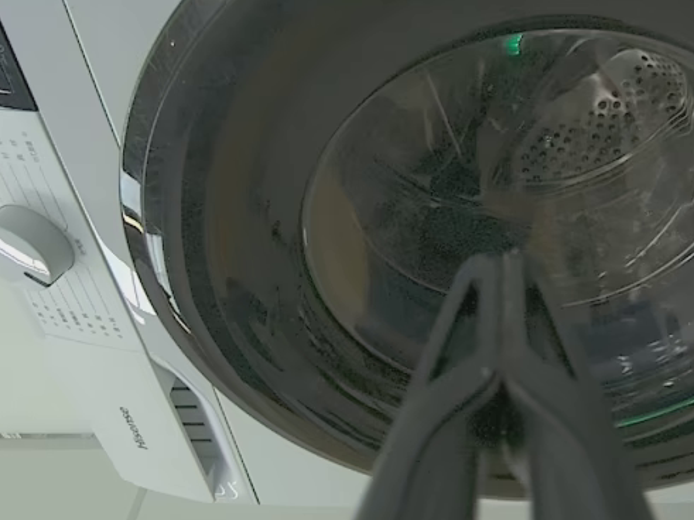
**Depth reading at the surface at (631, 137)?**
0.415 m

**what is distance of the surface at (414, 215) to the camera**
0.459 m

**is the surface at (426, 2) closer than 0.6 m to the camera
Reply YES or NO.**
YES

